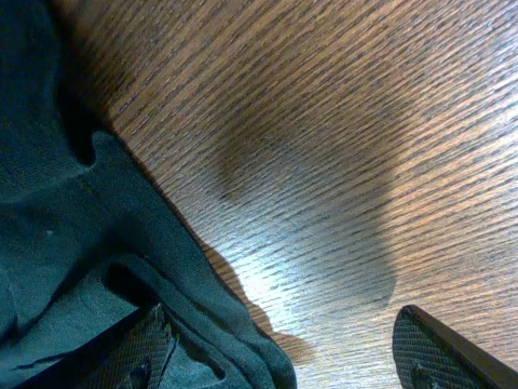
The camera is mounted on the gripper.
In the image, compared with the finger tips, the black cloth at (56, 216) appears higher.
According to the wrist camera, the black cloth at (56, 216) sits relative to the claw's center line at 16 millimeters up.
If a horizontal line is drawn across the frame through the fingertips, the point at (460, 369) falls below it.
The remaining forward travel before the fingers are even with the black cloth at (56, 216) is 29 millimeters.
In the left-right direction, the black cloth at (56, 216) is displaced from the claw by 74 millimeters left.
